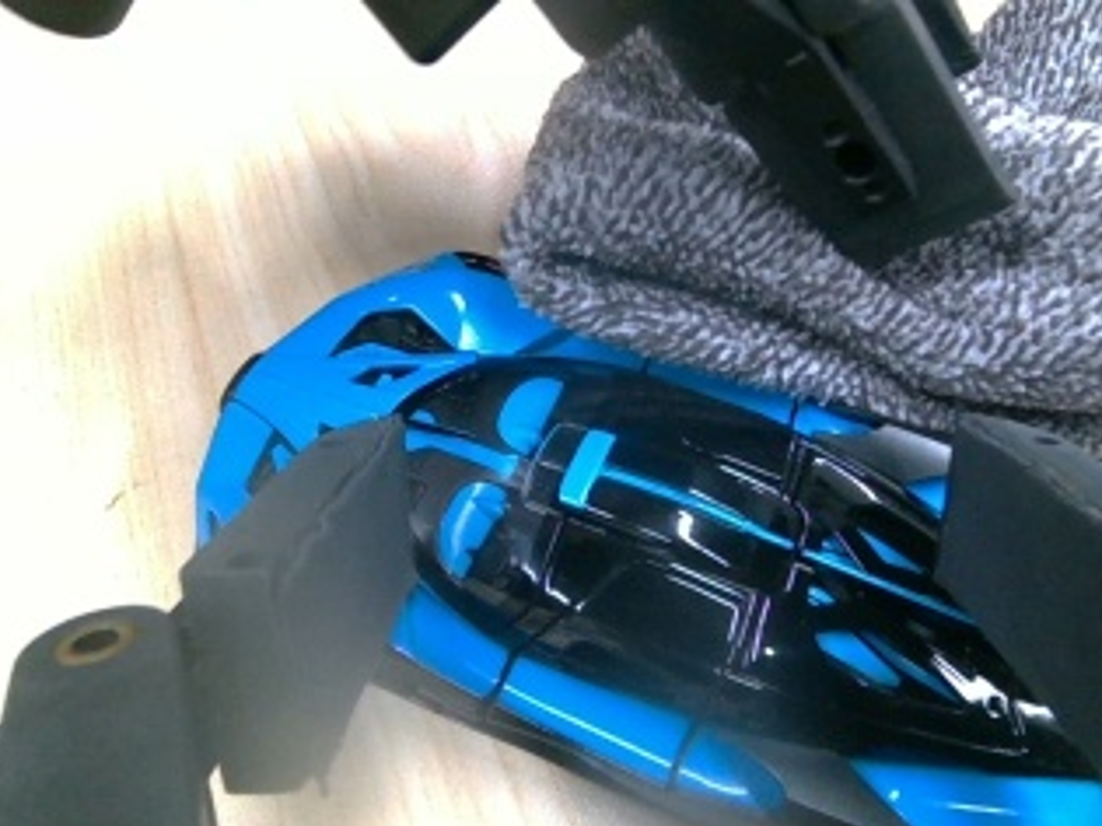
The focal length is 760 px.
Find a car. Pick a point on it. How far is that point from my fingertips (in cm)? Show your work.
Where the fingertips would meet: at (667, 463), depth ≈ 11.2 cm
Car: at (676, 617), depth ≈ 8.6 cm
Forward = object depth − fingertip depth = 8.6 − 11.2 = -2.6 cm
Right of the fingertips ≈ -0.1 cm
Down from the fingertips ≈ 1.6 cm
Straight-line distance = √(forward² + right² + down²) = √((-2.6)² + (-0.1)² + 1.6²) = 3.1 cm
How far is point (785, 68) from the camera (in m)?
0.09
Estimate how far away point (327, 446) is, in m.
0.08
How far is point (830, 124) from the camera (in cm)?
9.6
